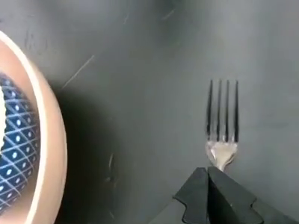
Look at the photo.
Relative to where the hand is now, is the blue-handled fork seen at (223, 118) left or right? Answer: Right.
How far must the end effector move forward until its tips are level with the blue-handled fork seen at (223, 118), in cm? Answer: Roughly 6.7 cm.
